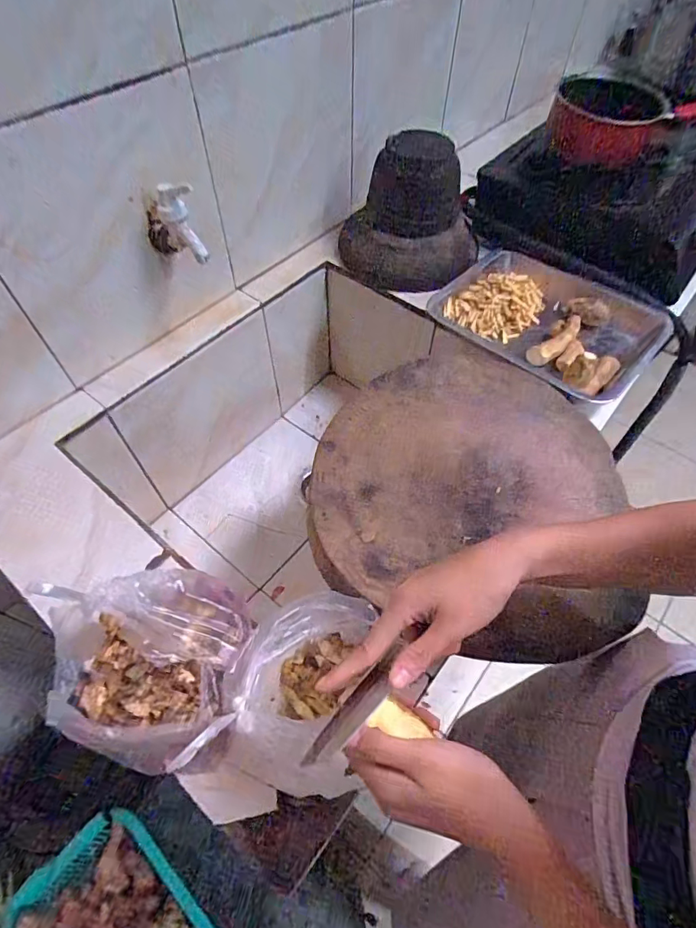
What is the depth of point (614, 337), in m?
0.699
